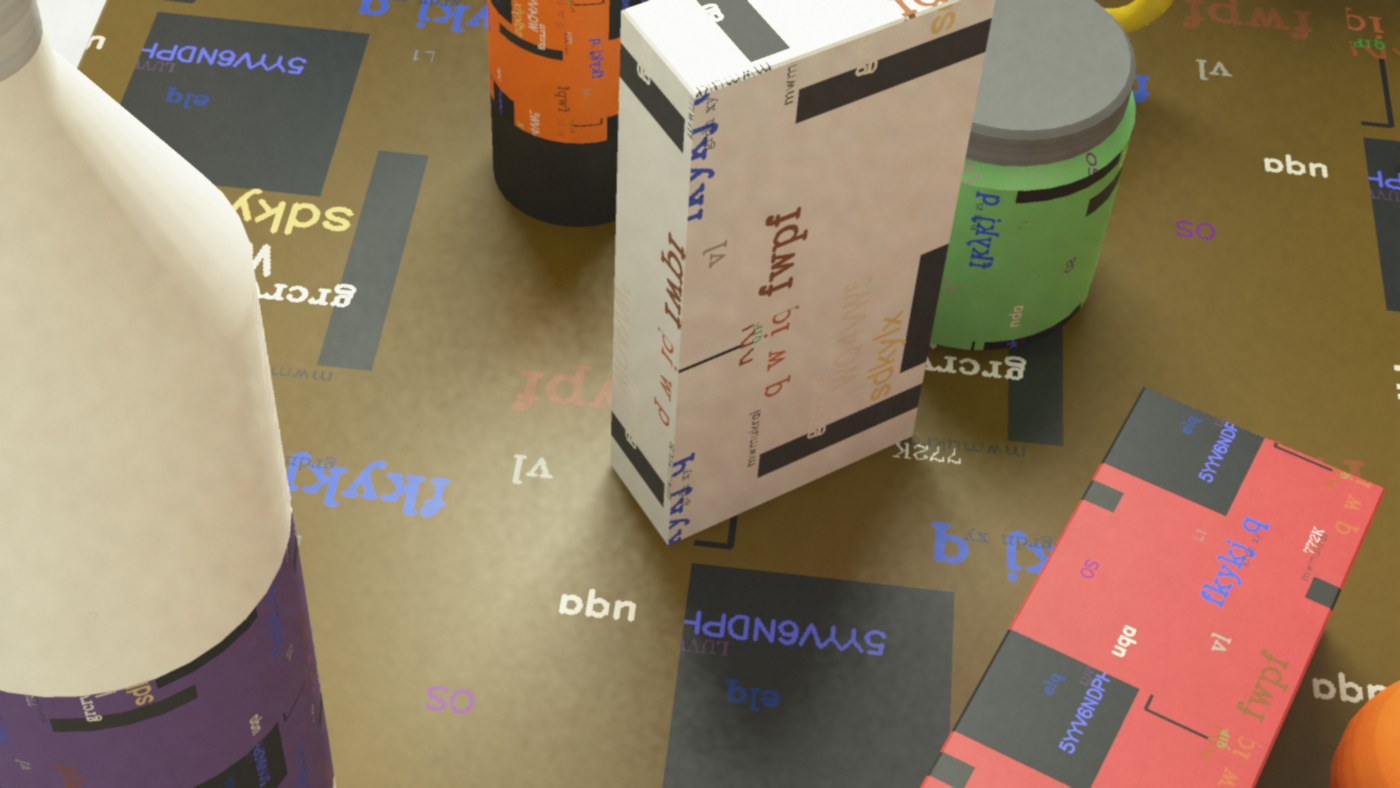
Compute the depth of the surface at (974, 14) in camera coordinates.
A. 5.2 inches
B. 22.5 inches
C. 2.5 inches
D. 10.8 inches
B. 22.5 inches

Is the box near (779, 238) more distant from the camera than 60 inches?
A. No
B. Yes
A. No

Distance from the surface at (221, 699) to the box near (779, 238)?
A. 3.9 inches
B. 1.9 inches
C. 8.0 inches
C. 8.0 inches

